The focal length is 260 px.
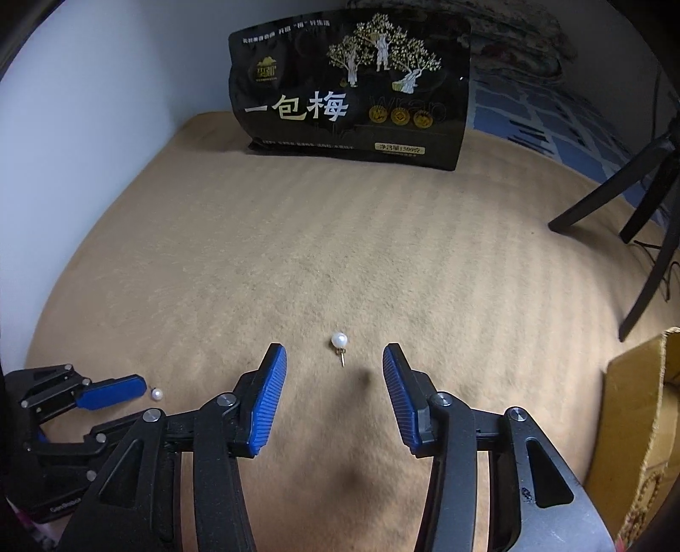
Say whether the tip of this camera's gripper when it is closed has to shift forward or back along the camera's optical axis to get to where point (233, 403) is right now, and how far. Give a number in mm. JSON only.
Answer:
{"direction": "back", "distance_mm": 54}

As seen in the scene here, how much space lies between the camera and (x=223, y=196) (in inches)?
9.45

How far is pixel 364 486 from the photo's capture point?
10.4 cm

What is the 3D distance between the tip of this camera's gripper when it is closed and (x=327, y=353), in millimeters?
19

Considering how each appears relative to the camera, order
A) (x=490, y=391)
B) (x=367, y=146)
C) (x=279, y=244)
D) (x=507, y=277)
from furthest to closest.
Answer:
(x=367, y=146) > (x=279, y=244) > (x=507, y=277) > (x=490, y=391)

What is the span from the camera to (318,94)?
0.20 metres

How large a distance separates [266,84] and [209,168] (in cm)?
13.1

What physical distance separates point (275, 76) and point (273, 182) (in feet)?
0.37

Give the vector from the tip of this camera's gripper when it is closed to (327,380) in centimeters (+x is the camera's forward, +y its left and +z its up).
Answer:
(0.9, 0.5, -1.8)

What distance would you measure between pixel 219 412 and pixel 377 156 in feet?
0.80

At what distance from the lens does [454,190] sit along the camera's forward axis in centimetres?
20.3

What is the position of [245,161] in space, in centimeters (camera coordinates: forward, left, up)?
(27.1, 10.4, 14.2)

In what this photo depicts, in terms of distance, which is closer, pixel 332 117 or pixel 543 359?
pixel 543 359

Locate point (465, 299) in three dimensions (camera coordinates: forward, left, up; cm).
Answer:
(15.1, -8.3, -1.1)

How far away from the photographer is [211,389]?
0.466ft

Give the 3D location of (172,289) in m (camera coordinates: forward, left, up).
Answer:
(0.188, 0.135, -0.006)

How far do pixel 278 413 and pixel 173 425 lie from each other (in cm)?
7.6

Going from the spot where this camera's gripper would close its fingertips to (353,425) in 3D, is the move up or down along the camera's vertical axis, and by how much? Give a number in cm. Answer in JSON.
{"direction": "down", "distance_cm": 3.9}

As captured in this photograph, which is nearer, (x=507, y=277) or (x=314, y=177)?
(x=507, y=277)

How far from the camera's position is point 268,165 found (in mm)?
257

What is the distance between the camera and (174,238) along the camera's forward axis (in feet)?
0.72

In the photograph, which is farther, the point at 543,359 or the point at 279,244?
the point at 279,244

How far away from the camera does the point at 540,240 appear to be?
0.17 metres

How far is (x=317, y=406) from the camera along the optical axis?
131mm

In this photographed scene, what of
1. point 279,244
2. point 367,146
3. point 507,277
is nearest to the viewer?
point 507,277

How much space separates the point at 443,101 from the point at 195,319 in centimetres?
26.2

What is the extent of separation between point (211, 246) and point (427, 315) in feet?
0.58
